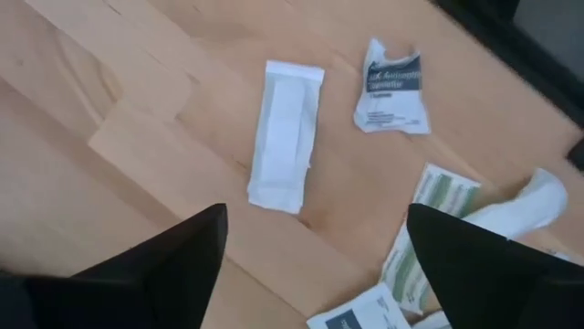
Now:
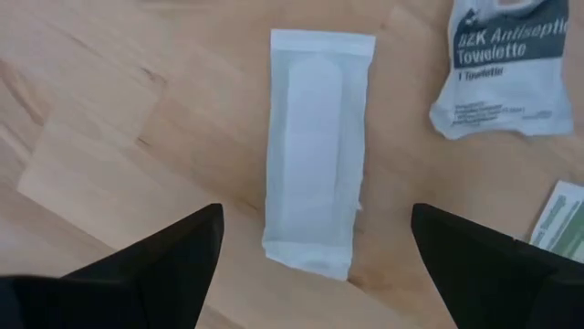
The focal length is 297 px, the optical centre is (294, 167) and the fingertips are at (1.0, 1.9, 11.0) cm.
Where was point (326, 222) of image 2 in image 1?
[288, 175]
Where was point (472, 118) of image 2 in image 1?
[376, 120]
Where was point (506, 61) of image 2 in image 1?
[392, 90]
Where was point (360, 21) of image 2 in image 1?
[317, 61]
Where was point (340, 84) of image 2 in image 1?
[303, 95]
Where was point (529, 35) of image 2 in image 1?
[403, 77]
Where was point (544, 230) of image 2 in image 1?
[421, 194]
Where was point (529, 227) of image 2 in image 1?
[413, 191]
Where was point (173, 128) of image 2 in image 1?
[200, 111]
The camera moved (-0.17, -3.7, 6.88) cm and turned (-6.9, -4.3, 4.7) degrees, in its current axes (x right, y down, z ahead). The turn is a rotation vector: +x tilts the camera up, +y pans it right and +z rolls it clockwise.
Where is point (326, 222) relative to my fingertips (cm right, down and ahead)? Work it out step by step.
Same point in image 1: (288, 175)
Lens distortion: small
Corrected for the turn = (288, 175) rotated by (6.9, 4.3, -4.7) degrees = (310, 139)
Disparity in y = 139 − 222 = -83 px
Pixels from centre = 139 − 167 = -28 px
Depth = (focal length × move down − pixels from centre × move ahead) / disparity = (297 × (-3.7) − (-28) × 6.88) / (-83) = (-1098.9 − (-192.64)) / (-83) = -906.26 / (-83) = 10.9 cm
Right of the camera = (x − centre x) × depth / focal length = (326 − 294) × 10.9 / 297 = 1.2 cm
Down from the camera = (y − centre y) × depth / focal length = (222 − 167) × 10.9 / 297 = 2.0 cm
From the fingertips = (right, down, depth) − fingertips = (1.2, 2.0, 10.9) − (1.0, 1.9, 11.0) = (0.2, 0.1, -0.1) cm
Between the fingers? yes
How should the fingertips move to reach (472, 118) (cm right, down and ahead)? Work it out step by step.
Same point in image 1: (376, 120)
Lens distortion: small
Corrected for the turn = (376, 120) rotated by (6.9, 4.3, -4.7) degrees = (397, 73)
Disparity in x = 397 − 472 = -75 px
Pixels from centre = 397 − 294 = 103 px
Depth = (focal length × move right − pixels from centre × move ahead) / disparity = (297 × (-0.17) − 103 × 6.88) / (-75) = (-50.49 − 708.64) / (-75) = -759.13 / (-75) = 10.1 cm
Right of the camera = (x − centre x) × depth / focal length = (472 − 294) × 10.1 / 297 = 6.1 cm
Down from the camera = (y − centre y) × depth / focal length = (118 − 167) × 10.1 / 297 = -1.7 cm
From the fingertips = (right, down, depth) − fingertips = (6.1, -1.7, 10.1) − (1.0, 1.9, 11.0) = (5.1, -3.6, -0.9) cm
Between the fingers? no
